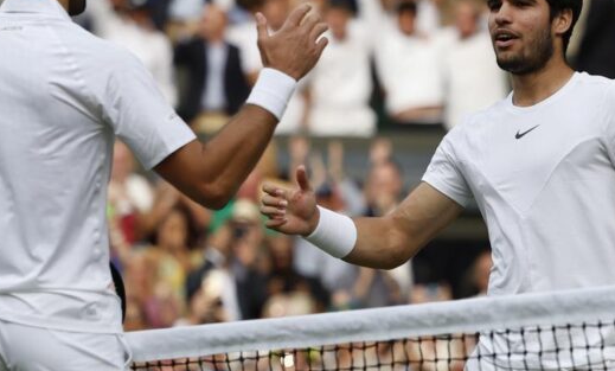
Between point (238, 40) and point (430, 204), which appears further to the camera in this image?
point (238, 40)

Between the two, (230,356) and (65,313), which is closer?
(65,313)

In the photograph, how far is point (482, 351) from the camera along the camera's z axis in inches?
262

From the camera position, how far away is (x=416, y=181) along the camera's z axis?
1779 cm

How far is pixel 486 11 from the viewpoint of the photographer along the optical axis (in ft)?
58.5

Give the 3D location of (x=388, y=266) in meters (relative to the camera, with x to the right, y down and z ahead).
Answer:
(0.29, 0.29, 7.09)

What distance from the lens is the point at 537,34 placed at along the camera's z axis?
667 centimetres

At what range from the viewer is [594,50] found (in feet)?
59.0

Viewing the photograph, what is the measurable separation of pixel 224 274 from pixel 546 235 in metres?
8.41

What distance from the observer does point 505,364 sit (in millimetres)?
6551

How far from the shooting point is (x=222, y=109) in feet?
58.9

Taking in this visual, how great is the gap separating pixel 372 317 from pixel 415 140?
1173cm

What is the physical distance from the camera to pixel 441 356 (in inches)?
509

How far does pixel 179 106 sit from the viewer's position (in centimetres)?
1817

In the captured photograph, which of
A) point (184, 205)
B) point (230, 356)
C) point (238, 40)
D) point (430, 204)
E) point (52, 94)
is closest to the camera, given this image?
point (52, 94)

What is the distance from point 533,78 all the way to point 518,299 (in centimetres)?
83

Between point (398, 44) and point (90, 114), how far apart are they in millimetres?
12664

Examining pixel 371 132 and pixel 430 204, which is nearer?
pixel 430 204

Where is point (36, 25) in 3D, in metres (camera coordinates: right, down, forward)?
(-0.80, -0.47, 5.71)

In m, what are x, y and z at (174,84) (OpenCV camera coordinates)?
(-1.24, -0.94, 18.18)

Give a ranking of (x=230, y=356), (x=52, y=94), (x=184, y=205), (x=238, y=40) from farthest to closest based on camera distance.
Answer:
(x=238, y=40), (x=184, y=205), (x=230, y=356), (x=52, y=94)

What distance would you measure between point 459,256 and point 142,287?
494 cm

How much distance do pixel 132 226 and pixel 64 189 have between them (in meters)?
9.72
